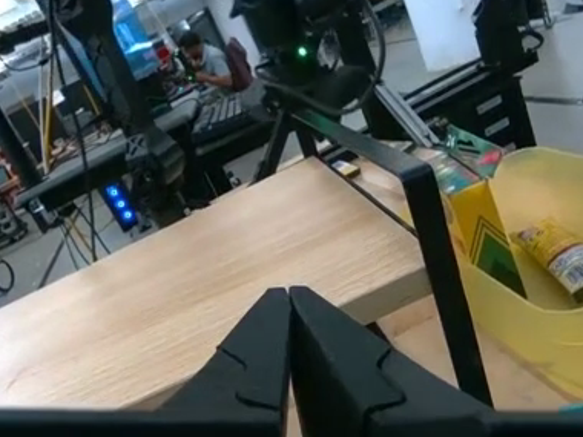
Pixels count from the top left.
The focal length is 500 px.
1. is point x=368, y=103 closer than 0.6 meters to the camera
No.
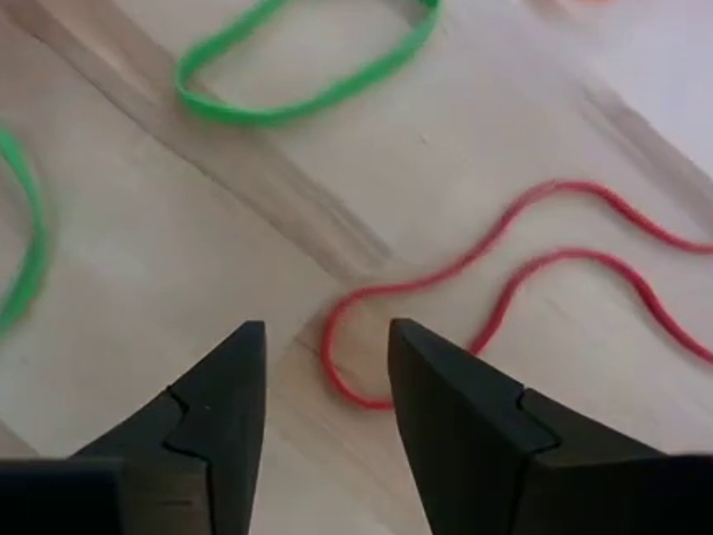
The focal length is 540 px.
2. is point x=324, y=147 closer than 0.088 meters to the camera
No.
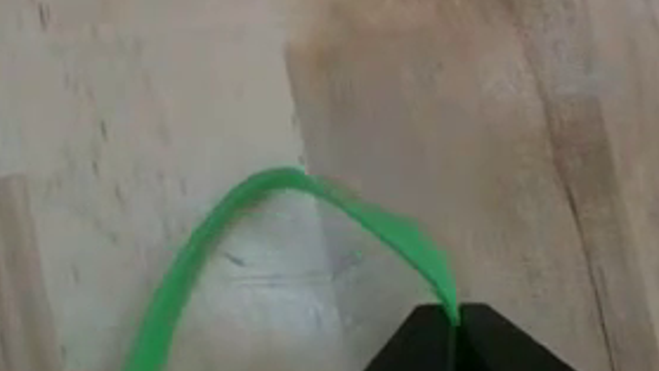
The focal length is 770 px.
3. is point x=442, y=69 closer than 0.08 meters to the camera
No.
